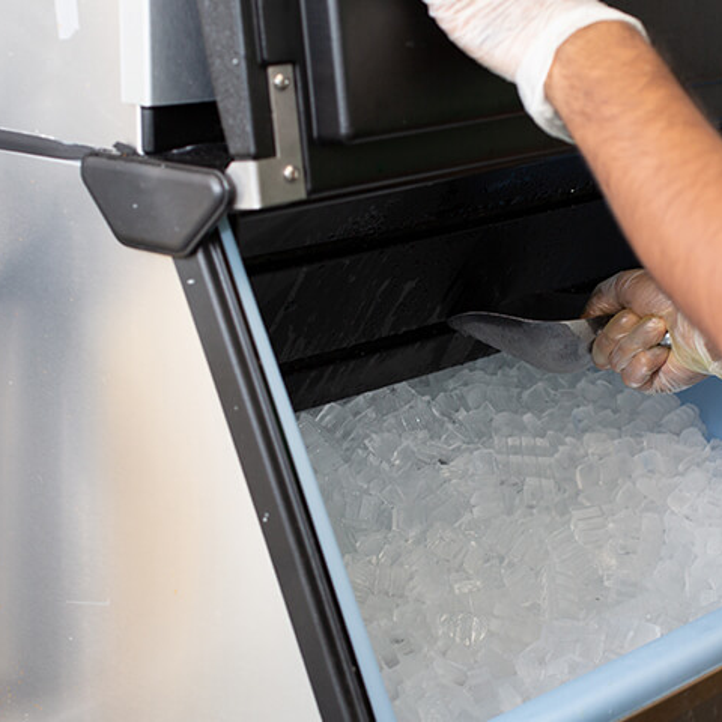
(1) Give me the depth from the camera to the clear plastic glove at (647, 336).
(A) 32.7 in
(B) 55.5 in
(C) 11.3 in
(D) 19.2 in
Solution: (B) 55.5 in
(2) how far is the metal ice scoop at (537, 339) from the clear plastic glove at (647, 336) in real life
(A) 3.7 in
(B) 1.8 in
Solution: (A) 3.7 in
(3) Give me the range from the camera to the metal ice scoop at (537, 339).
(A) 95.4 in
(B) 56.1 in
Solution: (B) 56.1 in
